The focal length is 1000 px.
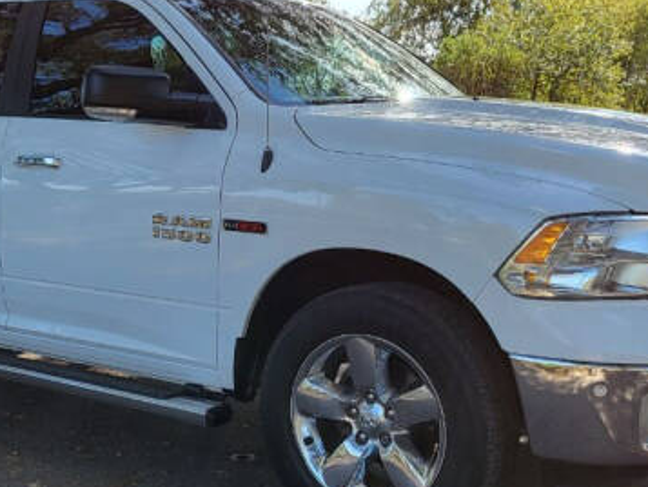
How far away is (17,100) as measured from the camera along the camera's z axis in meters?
4.33

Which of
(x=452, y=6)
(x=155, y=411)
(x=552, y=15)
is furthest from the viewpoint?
(x=452, y=6)

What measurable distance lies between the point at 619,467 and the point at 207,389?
1.53 m

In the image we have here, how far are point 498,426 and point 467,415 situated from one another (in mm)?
100

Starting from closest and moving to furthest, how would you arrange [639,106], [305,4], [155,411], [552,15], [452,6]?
1. [155,411]
2. [305,4]
3. [552,15]
4. [639,106]
5. [452,6]

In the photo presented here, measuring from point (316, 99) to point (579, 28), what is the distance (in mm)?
33356

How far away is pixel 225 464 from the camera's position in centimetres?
444

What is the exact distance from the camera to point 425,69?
4.99 meters

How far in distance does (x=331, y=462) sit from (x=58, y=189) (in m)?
1.57

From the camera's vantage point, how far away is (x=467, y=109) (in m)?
3.93

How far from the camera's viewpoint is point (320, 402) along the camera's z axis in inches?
140

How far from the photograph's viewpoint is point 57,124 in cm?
412

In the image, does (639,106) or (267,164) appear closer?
(267,164)

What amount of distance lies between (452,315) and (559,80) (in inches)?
1253

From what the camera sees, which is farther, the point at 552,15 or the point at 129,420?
the point at 552,15

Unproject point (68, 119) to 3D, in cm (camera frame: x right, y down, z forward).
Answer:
(-108, -52, 411)

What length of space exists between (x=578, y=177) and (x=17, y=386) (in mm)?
3569

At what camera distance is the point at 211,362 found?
12.4 ft

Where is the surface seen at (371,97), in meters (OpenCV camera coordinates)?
(0.19, -0.61, 4.18)

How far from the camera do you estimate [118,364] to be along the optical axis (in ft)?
13.2

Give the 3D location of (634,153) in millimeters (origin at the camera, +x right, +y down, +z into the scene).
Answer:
(959, -281, 3224)

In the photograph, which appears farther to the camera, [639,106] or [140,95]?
[639,106]

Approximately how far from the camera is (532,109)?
398 centimetres
